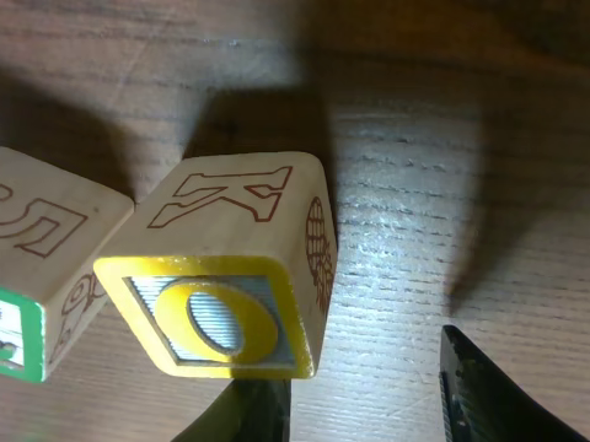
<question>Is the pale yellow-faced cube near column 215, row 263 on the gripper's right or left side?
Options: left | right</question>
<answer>left</answer>
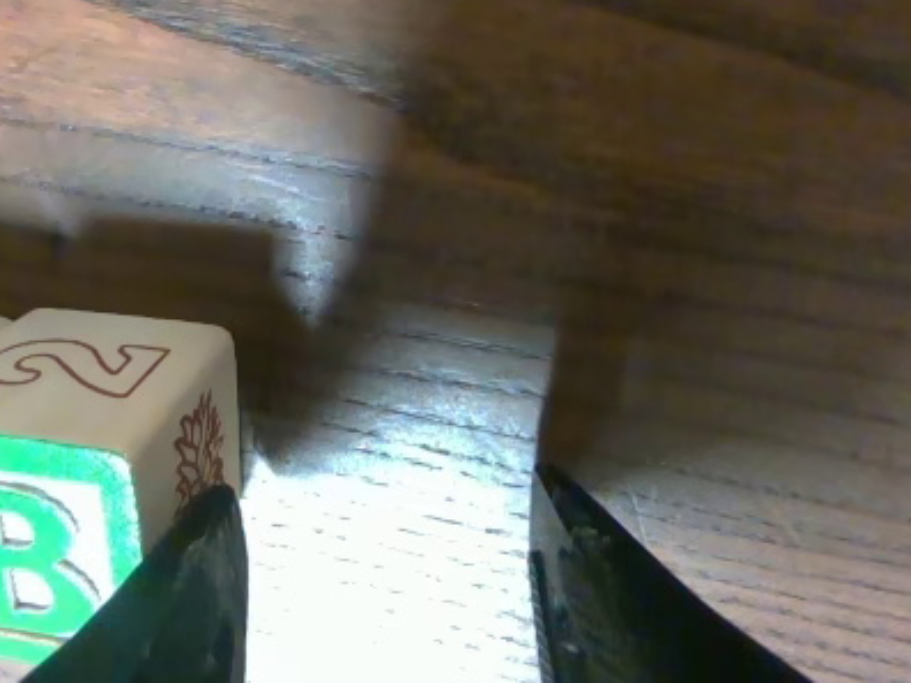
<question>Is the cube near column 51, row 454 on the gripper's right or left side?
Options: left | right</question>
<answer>left</answer>
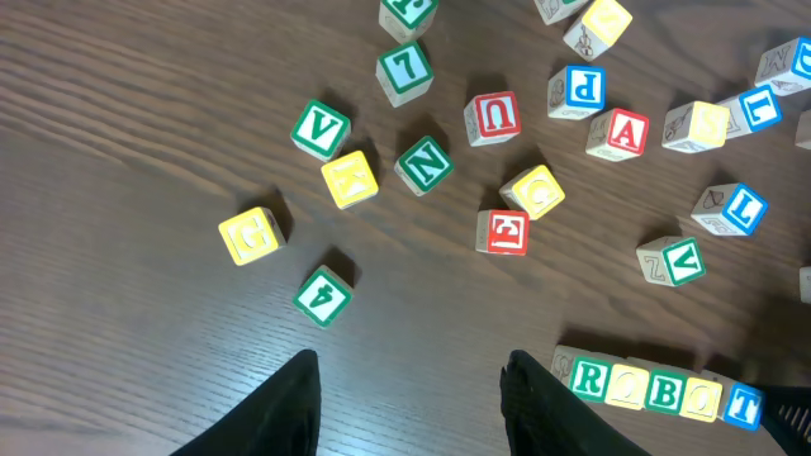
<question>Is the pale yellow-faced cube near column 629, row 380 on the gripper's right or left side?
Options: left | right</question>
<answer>right</answer>
